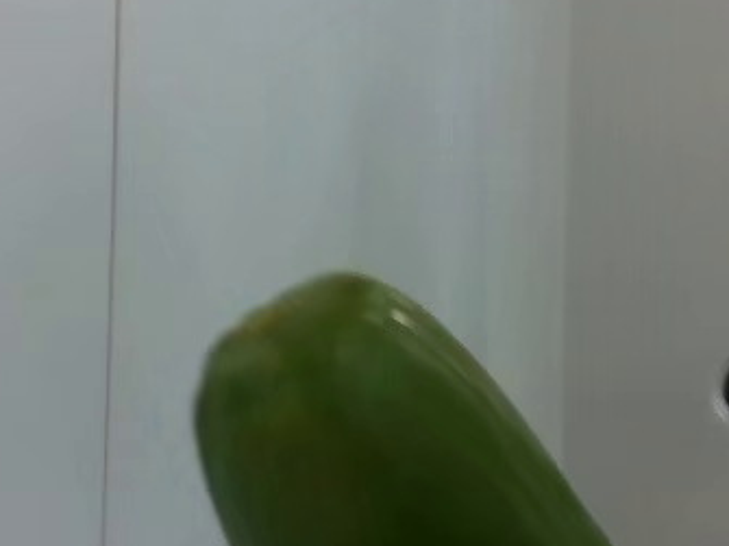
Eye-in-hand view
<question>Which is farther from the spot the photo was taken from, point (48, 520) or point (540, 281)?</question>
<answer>Point (540, 281)</answer>
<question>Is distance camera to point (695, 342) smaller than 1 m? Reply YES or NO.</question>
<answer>NO</answer>
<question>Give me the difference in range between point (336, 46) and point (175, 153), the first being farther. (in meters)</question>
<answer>0.22 m</answer>
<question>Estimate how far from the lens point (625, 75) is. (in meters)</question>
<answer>1.69 m</answer>
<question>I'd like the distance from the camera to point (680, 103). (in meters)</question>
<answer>1.66 m</answer>
